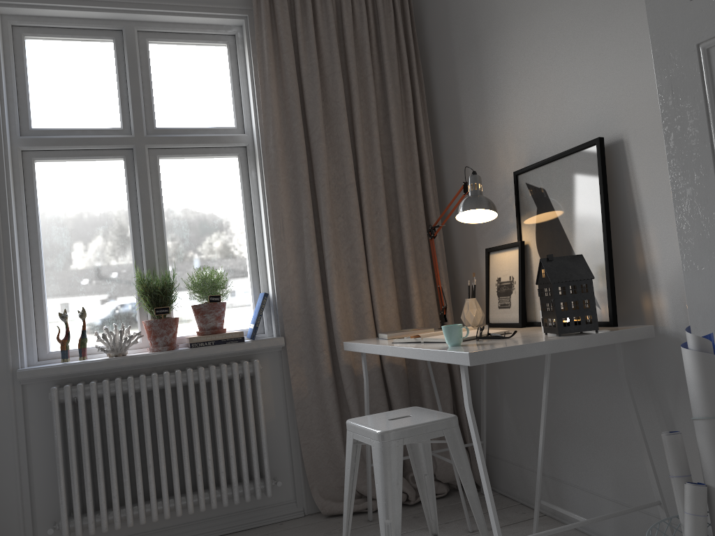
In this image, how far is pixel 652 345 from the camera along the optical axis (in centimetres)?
194

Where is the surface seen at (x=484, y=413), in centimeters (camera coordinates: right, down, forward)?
(57, 67, 279)

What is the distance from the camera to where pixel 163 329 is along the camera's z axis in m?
2.66

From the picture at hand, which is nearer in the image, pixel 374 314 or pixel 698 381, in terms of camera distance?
pixel 698 381

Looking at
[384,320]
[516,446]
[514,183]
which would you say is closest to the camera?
[514,183]

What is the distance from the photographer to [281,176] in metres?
2.84

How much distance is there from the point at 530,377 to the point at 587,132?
1020 mm

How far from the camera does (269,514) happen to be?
2.78 m

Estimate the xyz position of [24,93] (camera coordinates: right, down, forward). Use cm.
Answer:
(-146, -76, 271)

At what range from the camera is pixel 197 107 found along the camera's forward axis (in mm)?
2975

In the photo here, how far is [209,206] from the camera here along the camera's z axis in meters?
2.95

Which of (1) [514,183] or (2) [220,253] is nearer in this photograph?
(1) [514,183]

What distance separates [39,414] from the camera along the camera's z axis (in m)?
2.53

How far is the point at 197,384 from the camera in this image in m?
2.75

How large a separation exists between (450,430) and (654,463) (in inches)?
25.5

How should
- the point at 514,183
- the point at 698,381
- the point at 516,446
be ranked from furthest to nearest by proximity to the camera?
the point at 516,446 > the point at 514,183 > the point at 698,381

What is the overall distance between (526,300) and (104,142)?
1.95 m

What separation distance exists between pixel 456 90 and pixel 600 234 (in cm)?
122

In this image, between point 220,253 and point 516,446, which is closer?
point 516,446

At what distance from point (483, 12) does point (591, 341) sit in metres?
1.58

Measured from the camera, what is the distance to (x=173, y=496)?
103 inches

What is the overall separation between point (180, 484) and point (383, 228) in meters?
1.47

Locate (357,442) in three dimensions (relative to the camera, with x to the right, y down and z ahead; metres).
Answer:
(0.00, 0.63, 2.20)
